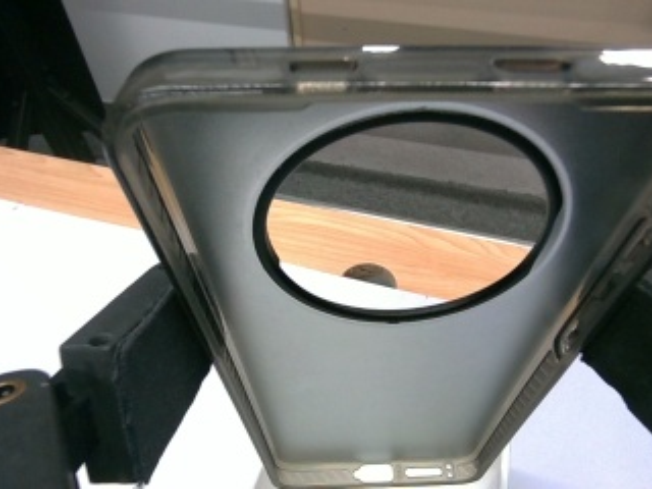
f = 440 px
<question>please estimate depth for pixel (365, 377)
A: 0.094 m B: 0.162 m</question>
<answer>A: 0.094 m</answer>
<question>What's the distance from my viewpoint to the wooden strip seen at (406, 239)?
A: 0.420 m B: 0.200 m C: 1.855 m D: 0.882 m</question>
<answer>A: 0.420 m</answer>
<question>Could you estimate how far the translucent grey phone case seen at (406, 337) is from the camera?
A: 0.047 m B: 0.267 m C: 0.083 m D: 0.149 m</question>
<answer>C: 0.083 m</answer>
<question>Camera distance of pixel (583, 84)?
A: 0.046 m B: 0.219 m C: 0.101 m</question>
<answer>A: 0.046 m</answer>
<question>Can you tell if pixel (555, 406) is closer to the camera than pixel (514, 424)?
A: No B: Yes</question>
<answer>A: No</answer>
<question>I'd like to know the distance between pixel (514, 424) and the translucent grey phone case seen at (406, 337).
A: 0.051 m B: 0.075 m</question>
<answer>A: 0.051 m</answer>
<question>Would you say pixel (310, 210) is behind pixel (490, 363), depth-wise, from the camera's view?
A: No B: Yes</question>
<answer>B: Yes</answer>
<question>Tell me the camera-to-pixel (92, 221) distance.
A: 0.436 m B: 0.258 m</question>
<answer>A: 0.436 m</answer>
